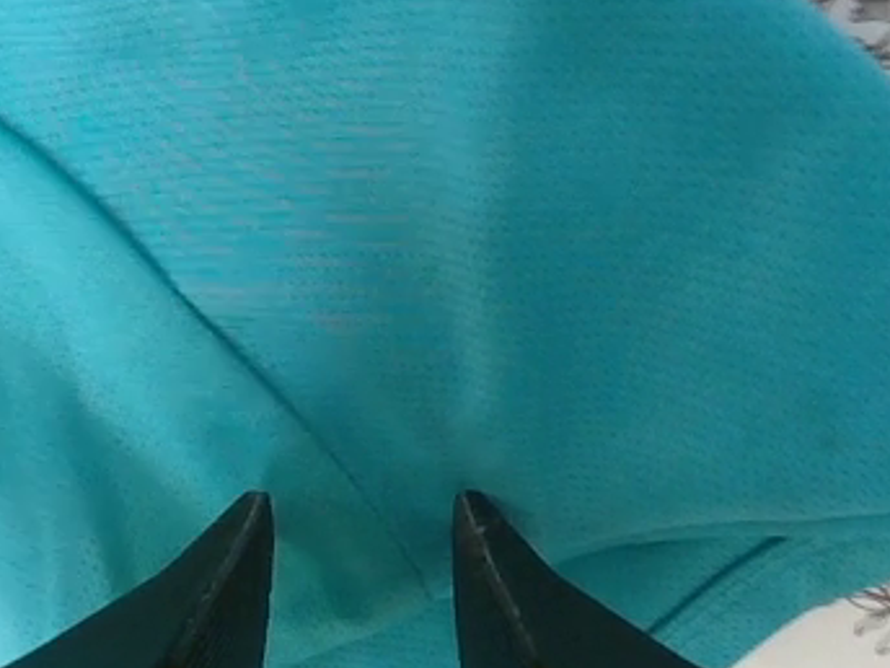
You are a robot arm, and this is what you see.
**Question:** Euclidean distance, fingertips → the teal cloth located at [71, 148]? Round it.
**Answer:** 6 cm.

